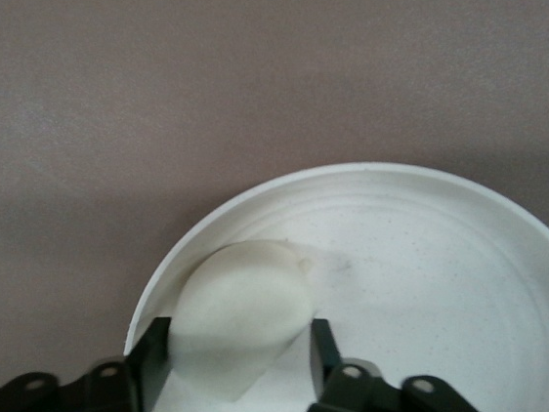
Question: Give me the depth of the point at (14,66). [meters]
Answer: The camera is 0.164 m from the point at (14,66).

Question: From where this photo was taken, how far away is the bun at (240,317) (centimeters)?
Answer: Looks like 13.8 cm.

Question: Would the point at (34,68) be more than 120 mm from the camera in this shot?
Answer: yes

